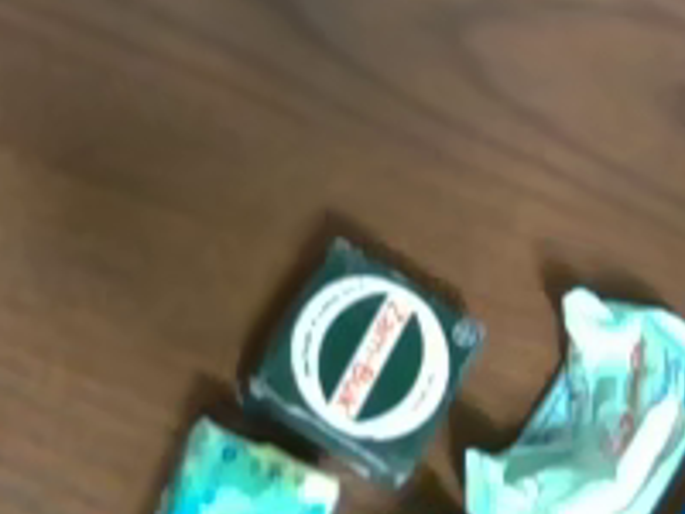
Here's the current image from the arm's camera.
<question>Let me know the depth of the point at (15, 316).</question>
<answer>It's about 14.9 inches away.</answer>
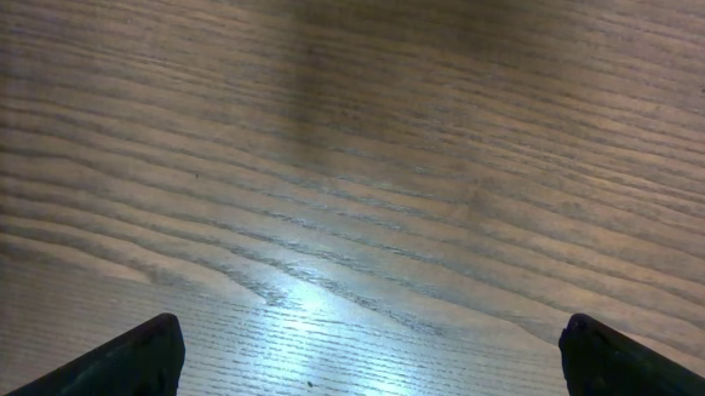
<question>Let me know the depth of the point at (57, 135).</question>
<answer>It's about 7.9 inches away.</answer>
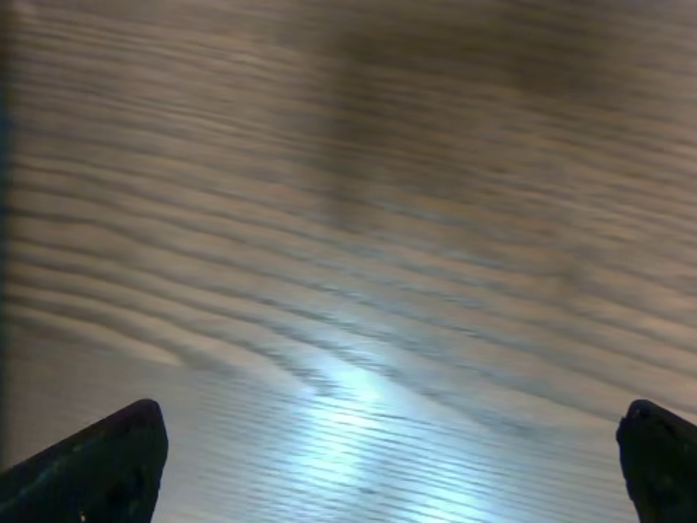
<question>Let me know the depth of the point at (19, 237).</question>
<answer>It's about 8.8 inches away.</answer>
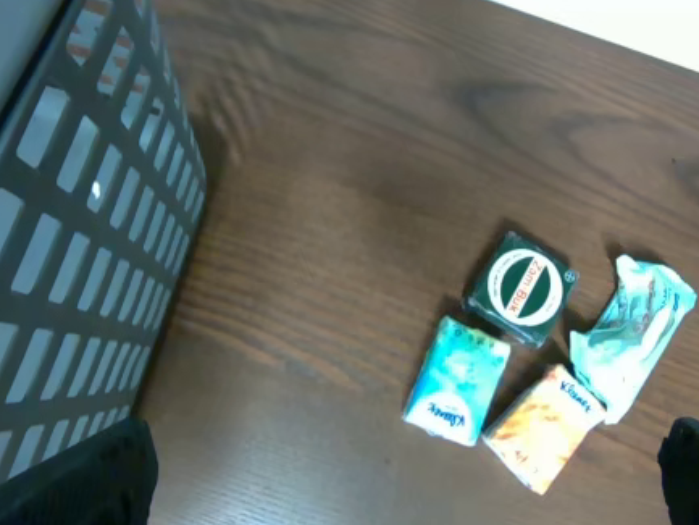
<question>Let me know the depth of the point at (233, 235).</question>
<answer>It's about 15.9 inches away.</answer>
